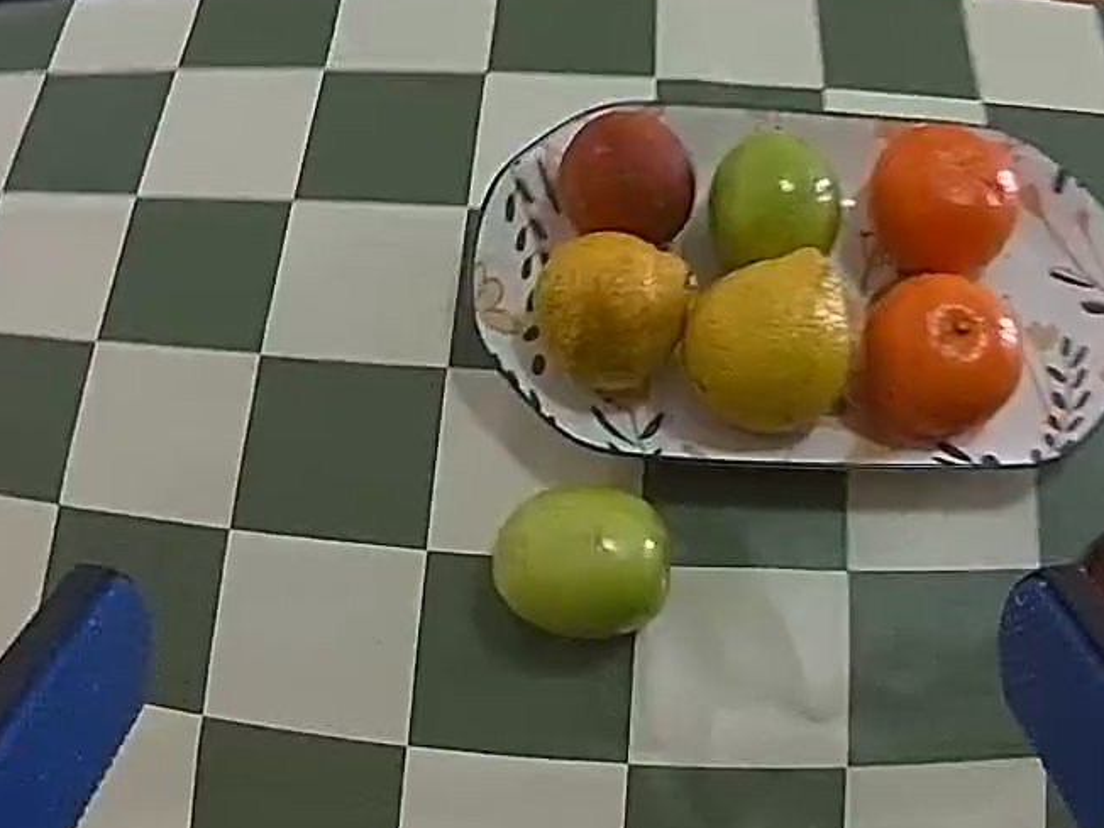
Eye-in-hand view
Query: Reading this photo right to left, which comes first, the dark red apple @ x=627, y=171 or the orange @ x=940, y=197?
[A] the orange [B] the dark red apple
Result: A
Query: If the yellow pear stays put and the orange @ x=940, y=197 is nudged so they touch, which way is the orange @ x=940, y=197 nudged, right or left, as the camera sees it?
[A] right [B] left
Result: B
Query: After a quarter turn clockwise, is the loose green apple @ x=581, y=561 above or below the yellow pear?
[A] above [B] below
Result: A
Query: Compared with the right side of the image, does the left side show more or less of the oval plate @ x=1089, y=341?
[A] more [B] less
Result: B
